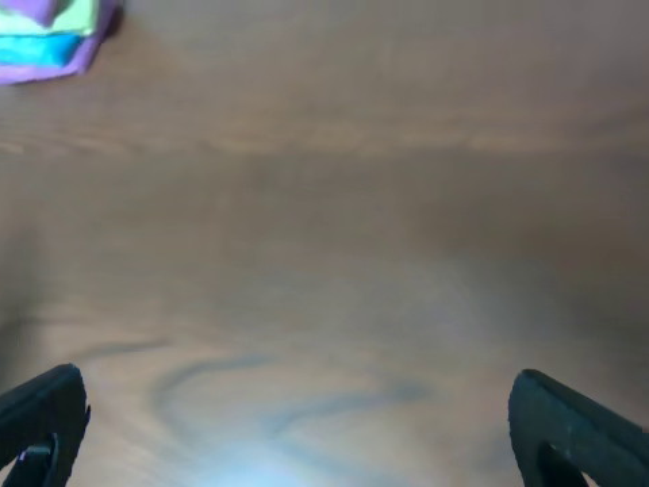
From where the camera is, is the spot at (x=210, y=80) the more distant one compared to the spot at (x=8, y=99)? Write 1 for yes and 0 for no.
0
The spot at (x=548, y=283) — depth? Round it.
roughly 11 inches
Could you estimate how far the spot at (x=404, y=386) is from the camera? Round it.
roughly 11 inches
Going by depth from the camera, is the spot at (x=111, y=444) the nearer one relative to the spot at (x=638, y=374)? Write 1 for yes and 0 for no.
0
